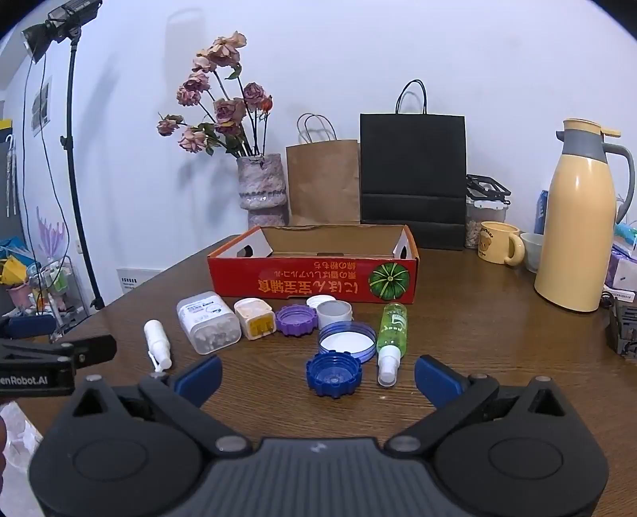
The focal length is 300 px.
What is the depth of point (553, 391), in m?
0.07
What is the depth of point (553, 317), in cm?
35.3
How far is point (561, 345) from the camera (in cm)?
29.1
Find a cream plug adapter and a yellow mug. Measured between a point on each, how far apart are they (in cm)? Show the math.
Cream plug adapter: pixel (254, 318), depth ≈ 35.5 cm
Yellow mug: pixel (497, 243), depth ≈ 55.6 cm
Difference in the image plane ≈ 48.6 cm
Depth difference = 55.6 - 35.5 = 20.1 cm
Straight-line distance = sqrt(difference in the image plane^2 + depth difference^2) = sqrt(48.6^2 + 20.1^2) = 52.6 cm
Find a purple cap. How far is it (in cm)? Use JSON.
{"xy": [296, 320], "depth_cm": 37.2}
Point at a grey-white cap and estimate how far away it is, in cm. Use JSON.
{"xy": [333, 312], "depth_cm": 39.0}
